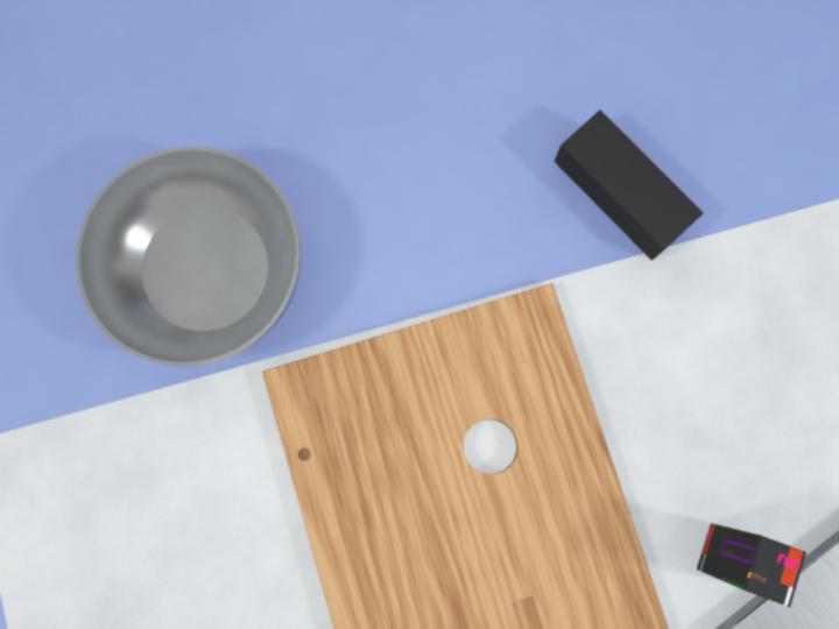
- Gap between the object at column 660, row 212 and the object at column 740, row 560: 11.5 centimetres
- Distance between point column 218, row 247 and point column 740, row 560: 24.9 centimetres
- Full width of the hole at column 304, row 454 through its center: 0.5 centimetres
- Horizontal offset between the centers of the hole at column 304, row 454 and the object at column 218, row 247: 9.3 centimetres
